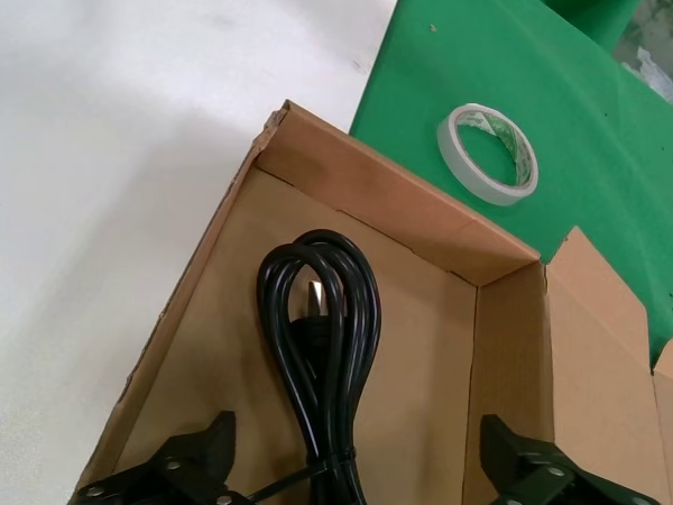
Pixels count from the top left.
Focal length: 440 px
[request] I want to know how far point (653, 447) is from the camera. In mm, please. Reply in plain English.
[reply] 304 mm or so.
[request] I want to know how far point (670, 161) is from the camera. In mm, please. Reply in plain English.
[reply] 540 mm or so.
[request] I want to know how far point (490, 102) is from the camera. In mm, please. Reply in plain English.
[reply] 407 mm or so.
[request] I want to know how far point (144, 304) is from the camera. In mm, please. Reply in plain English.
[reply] 197 mm or so.
